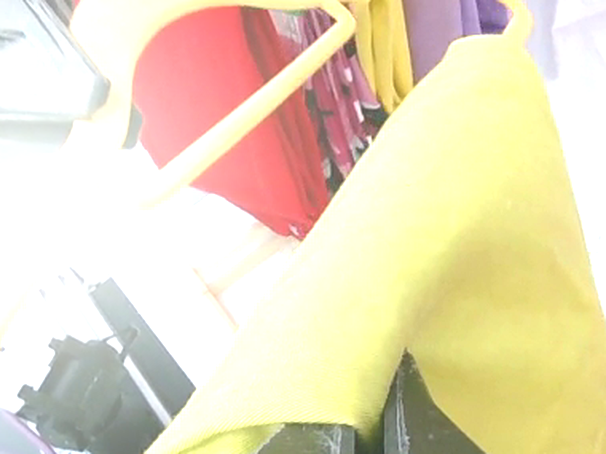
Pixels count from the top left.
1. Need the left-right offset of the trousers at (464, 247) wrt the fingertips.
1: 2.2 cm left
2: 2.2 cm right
2
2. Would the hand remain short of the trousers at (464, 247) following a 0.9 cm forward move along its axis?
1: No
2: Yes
2
